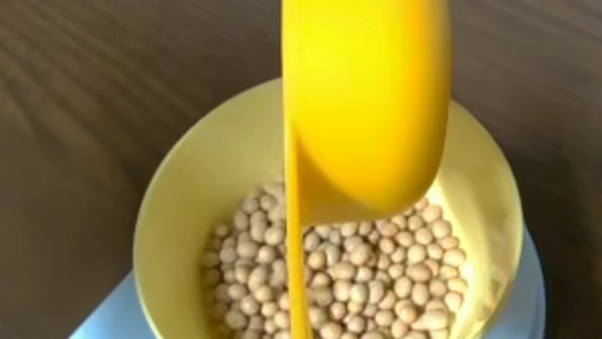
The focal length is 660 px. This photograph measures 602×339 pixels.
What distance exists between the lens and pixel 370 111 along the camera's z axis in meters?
0.123

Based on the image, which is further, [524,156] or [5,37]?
[5,37]

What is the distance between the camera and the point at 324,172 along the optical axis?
12.6 cm

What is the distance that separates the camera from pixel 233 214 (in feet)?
0.818

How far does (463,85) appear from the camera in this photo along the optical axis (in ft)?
1.074

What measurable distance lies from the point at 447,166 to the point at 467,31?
147 millimetres

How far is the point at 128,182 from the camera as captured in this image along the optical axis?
0.327m

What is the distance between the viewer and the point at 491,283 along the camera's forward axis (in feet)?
0.641

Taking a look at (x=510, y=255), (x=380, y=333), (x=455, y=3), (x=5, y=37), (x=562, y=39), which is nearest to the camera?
(x=510, y=255)

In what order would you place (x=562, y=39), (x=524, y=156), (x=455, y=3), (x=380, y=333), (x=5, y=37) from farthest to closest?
(x=5, y=37) → (x=455, y=3) → (x=562, y=39) → (x=524, y=156) → (x=380, y=333)

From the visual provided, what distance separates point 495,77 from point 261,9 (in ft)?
0.453

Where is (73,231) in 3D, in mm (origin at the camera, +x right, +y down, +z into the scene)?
(-110, 30, 316)

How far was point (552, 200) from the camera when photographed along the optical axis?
0.934 ft

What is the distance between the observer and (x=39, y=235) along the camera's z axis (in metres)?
0.318

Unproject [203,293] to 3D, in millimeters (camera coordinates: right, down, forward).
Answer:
(-35, 44, 229)

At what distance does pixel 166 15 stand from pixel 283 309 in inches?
9.16

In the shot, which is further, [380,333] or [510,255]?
[380,333]

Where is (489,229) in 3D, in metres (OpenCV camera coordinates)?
(0.060, 0.019, 0.206)

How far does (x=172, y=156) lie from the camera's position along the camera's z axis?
22.4 cm

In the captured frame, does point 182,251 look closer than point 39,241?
Yes

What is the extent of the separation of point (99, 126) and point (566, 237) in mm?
237

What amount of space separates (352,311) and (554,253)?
10.4 centimetres

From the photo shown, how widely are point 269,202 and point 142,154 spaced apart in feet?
0.375
